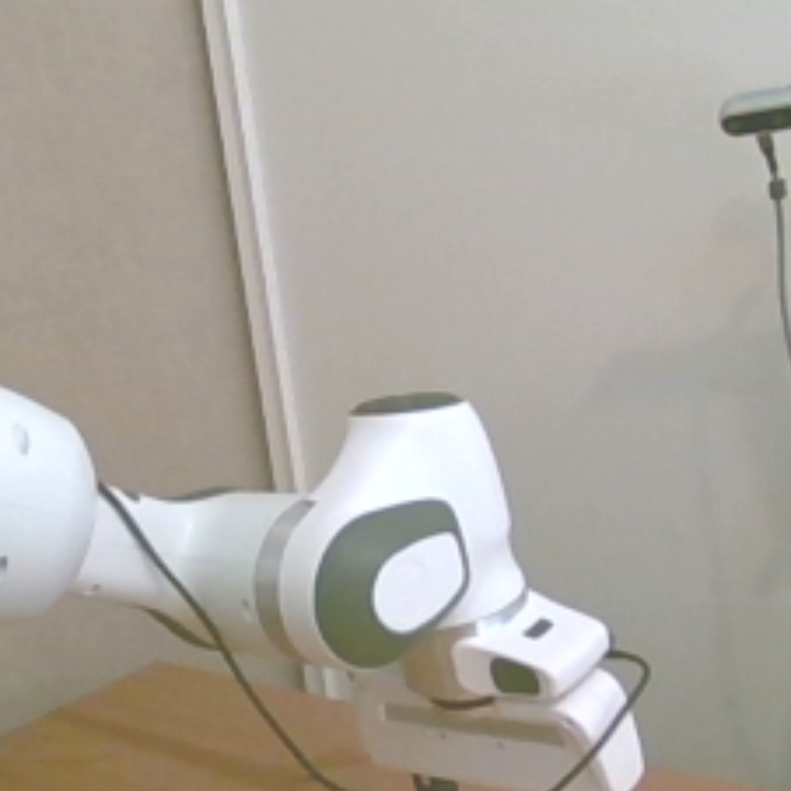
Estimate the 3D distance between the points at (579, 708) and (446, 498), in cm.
14.2
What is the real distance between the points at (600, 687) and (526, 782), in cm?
8.3
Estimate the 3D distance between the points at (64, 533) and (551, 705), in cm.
32.7
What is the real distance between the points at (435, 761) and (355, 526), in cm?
22.8
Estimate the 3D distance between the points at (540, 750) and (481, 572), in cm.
11.6
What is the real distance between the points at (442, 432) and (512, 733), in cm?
19.4
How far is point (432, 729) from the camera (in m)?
0.876
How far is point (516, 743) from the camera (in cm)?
83.2
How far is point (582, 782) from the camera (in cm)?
80.9
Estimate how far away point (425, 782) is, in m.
0.911
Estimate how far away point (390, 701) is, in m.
0.895
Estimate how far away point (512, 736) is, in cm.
83.2
